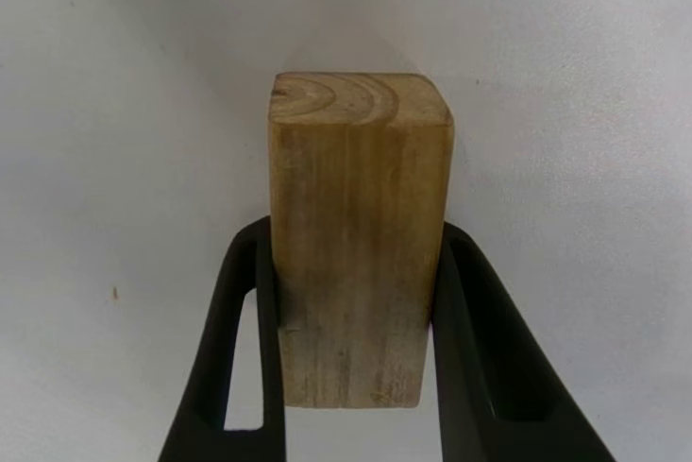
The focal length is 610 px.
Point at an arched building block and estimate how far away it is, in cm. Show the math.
Position in the image: (359, 238)
Edges: (271, 240), (441, 240)
Span in pixels = 441 - 271 = 170 px
True span ~ 2.8 cm
Depth = focal length * true span / span in pixels = 610 * 2.8 / 170 = 10.0 cm
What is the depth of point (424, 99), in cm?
10.1
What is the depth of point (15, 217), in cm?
13.6
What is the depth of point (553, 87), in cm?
12.0
